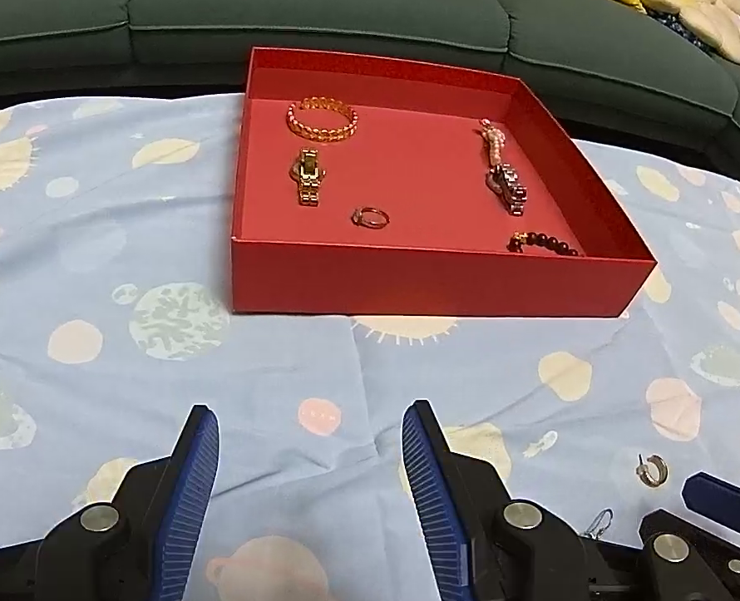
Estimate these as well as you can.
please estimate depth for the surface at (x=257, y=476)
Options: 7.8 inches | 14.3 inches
7.8 inches
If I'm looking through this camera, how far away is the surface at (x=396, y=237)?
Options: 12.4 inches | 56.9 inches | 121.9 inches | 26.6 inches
12.4 inches
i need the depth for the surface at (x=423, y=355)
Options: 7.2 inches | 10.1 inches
10.1 inches
